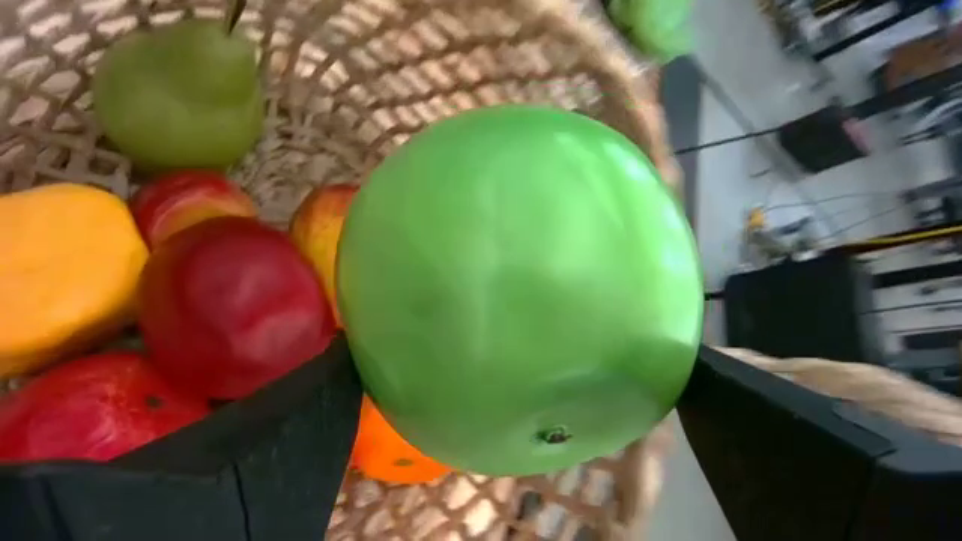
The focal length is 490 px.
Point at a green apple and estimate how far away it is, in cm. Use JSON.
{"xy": [519, 286], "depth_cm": 7.8}
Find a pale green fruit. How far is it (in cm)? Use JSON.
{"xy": [178, 93], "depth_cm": 23.8}
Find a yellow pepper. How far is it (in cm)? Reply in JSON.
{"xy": [60, 271], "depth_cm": 19.3}
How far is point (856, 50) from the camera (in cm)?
392.7
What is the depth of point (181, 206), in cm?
23.7
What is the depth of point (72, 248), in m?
0.197
